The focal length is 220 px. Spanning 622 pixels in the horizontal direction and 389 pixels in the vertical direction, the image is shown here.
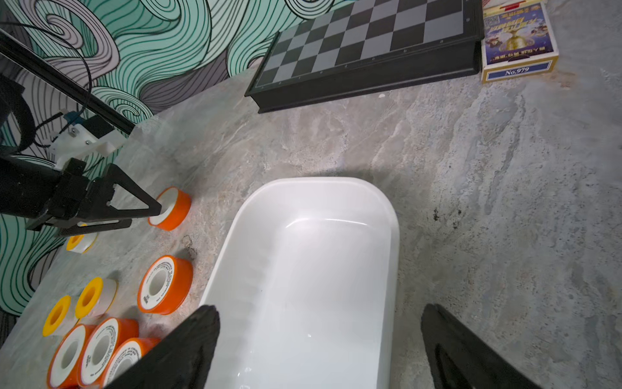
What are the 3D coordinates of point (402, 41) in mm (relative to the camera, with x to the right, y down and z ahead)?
(112, -182, 282)

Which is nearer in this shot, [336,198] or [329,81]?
[336,198]

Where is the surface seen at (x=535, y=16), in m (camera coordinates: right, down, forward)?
(0.244, -0.182, 0.241)

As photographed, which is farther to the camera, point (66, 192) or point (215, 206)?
point (215, 206)

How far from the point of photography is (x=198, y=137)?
49.8 cm

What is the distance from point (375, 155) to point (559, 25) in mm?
242

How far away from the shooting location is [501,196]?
192 mm

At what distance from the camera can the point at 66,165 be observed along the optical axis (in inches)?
10.32

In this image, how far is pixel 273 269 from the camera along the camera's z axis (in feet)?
0.81

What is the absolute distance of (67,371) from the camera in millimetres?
299

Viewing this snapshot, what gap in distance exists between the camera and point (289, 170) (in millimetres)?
320

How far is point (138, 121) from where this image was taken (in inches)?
28.90

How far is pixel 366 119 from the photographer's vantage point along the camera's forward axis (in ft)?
0.99

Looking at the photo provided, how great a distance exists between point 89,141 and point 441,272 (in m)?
0.47

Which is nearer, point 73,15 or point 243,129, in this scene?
point 243,129

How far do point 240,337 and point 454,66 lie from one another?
374 millimetres

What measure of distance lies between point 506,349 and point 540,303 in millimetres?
39
